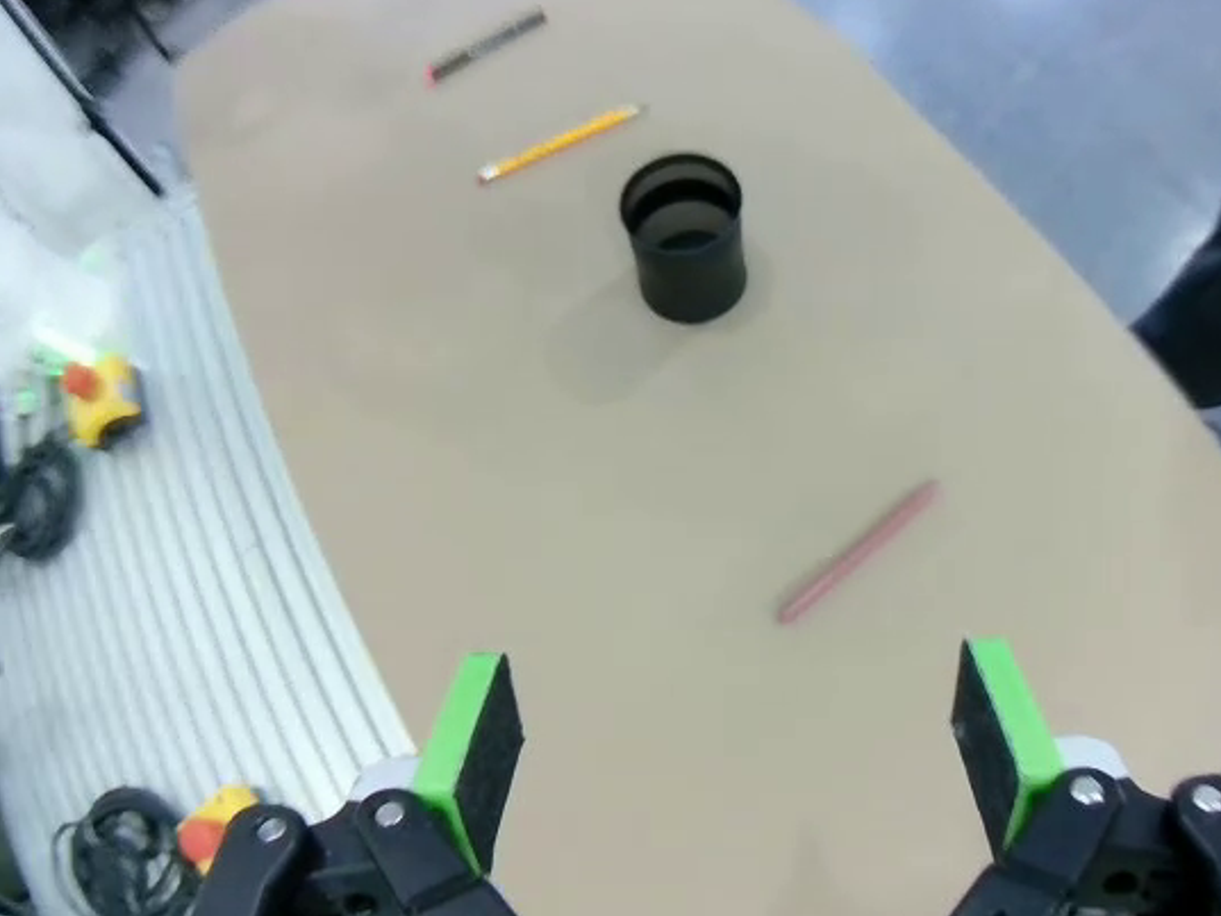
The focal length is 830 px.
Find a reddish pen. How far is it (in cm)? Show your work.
Pixel: (922, 496)
Endpoints: (780, 623), (938, 483)
Apparent span = √((938 - 780)² + (623 - 483)²) = 211 px
Physical span ≈ 14.4 cm
Depth = focal length × physical span / apparent span = 830 × 14.4 / 211 = 56.6 cm
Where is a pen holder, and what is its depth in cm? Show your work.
Pixel: (685, 196)
Endpoints: (678, 155), (687, 320)
Apparent span = √((687 - 678)² + (320 - 155)²) = 165 px
Physical span ≈ 12.0 cm
Depth = focal length × physical span / apparent span = 830 × 12.0 / 165 = 60.4 cm
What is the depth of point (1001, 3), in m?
1.960
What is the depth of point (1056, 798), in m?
0.093
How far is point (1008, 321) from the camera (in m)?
0.595
